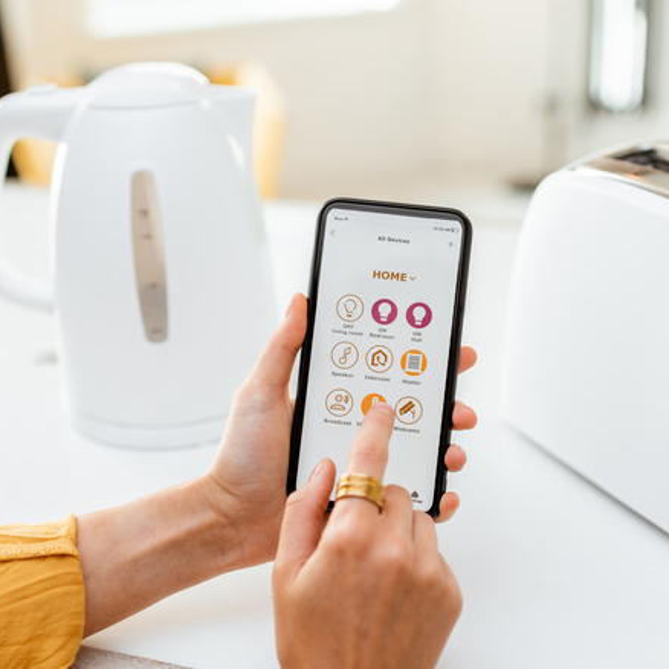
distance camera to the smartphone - 75.2 centimetres.
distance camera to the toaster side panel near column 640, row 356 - 77.5 centimetres.
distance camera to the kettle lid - 83.8 centimetres.
